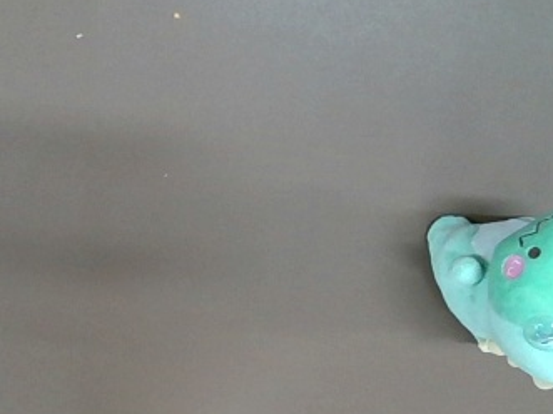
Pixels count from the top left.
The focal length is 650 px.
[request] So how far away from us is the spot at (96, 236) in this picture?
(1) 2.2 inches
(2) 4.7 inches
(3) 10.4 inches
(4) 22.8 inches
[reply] (4) 22.8 inches
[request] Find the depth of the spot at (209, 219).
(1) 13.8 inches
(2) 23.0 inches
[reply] (2) 23.0 inches
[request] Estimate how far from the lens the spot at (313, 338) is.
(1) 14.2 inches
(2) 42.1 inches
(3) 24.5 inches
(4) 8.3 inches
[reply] (3) 24.5 inches
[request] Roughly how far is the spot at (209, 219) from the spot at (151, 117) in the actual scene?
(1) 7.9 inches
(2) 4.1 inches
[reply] (2) 4.1 inches
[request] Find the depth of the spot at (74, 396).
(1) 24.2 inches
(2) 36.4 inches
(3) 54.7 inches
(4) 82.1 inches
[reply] (1) 24.2 inches
